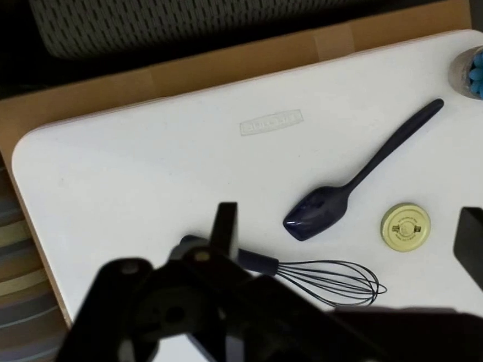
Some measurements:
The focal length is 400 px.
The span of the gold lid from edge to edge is 7 cm.
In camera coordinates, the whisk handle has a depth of 51 cm.
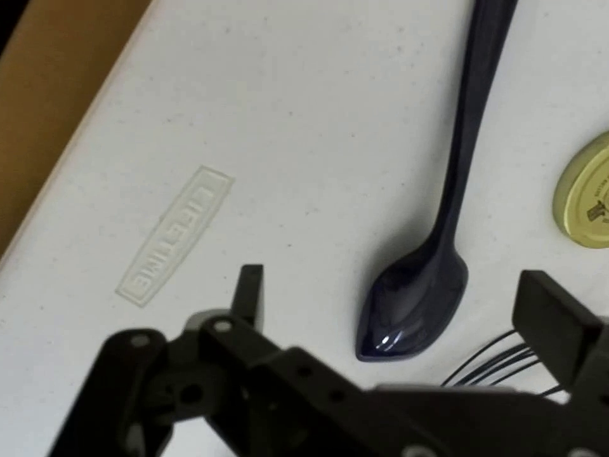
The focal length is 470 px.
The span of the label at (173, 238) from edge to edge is 2 cm.
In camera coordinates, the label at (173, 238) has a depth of 21 cm.
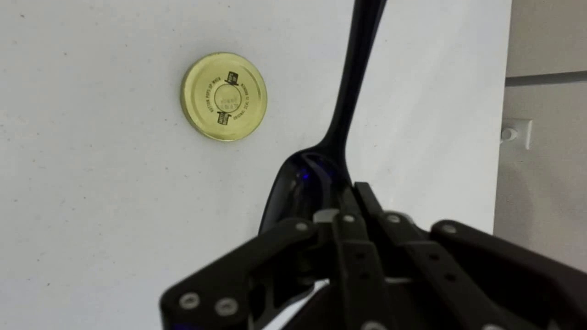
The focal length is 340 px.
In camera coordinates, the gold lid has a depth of 25 cm.
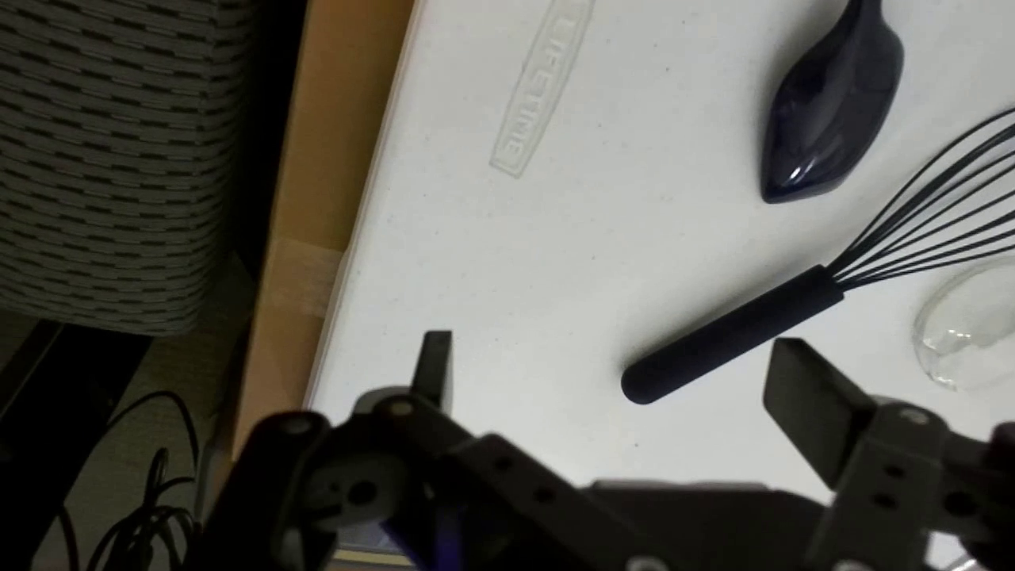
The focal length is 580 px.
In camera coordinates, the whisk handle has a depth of 31 cm.
